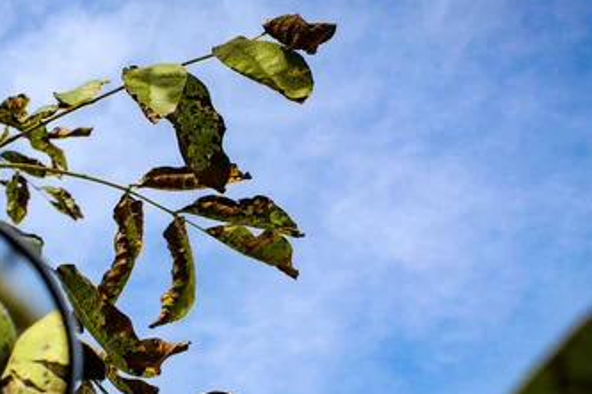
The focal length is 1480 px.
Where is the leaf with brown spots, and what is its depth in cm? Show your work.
Pixel: (114, 329)
Endpoints: (57, 274), (159, 370)
Span in pixels = sqrt((159 - 57)^2 + (370 - 274)^2) = 140 px
Real span ≈ 6.5 cm
Depth = focal length * real span / span in pixels = 1480 * 6.5 / 140 = 68.7 cm
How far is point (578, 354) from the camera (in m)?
0.346
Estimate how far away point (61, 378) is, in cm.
52.4
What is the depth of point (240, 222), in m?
0.729
